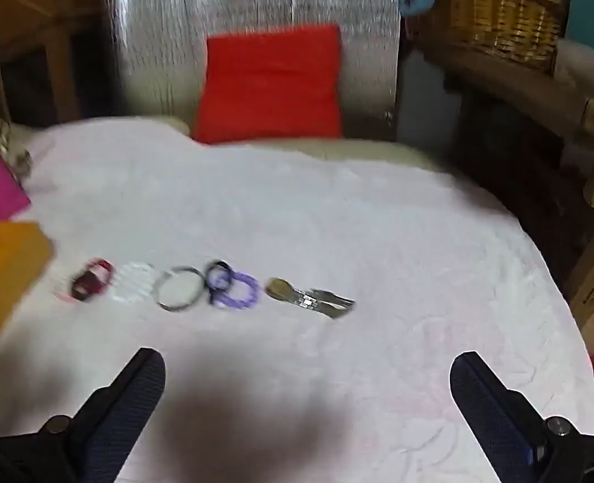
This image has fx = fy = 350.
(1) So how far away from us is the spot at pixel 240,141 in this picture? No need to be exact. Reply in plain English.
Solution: The spot at pixel 240,141 is at a depth of 0.89 metres.
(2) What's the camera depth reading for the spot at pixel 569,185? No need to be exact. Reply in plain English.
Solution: The range from the camera to the spot at pixel 569,185 is 0.60 metres.
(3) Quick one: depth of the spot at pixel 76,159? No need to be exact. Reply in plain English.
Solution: The distance between the lens and the spot at pixel 76,159 is 0.71 metres.
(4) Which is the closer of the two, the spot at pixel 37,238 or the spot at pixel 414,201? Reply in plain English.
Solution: Checking the spot at pixel 37,238 against the spot at pixel 414,201, the one with less depth is the spot at pixel 37,238.
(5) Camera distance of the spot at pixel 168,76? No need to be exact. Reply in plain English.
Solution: Along the camera's viewing axis, the spot at pixel 168,76 is 1.06 metres out.
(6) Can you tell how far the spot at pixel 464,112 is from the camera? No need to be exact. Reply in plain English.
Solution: The camera is separated from the spot at pixel 464,112 by 1.01 metres.
